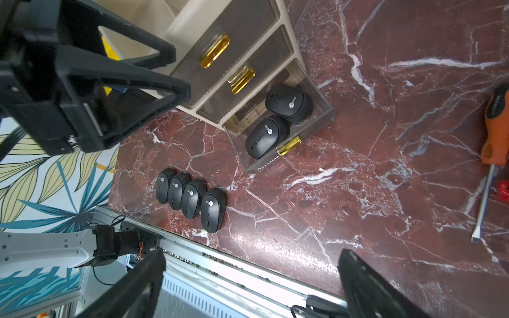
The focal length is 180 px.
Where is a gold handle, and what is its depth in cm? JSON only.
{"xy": [220, 44], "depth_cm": 23.2}
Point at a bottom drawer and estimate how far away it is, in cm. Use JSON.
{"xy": [241, 124], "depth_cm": 44.9}
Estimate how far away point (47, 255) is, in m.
0.337
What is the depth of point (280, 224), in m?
0.366
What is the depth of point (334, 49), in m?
0.368
